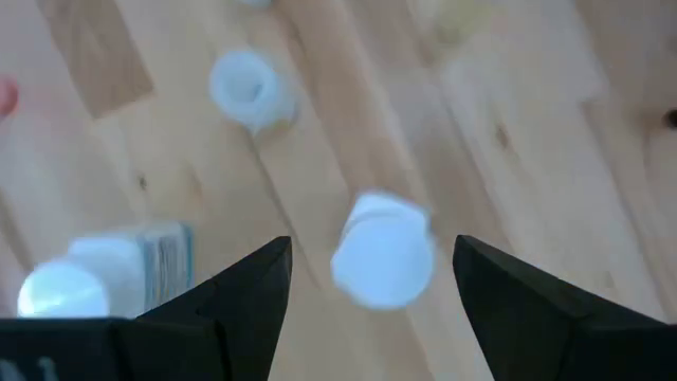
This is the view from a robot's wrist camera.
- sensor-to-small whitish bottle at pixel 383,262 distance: 13.8 cm
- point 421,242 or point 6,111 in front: Point 421,242
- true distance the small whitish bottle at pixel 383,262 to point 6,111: 26.0 cm
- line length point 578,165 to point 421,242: 15.0 cm
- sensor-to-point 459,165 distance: 22.0 cm
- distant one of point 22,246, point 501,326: Point 22,246
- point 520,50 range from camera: 21.5 cm
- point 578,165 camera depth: 21.9 cm
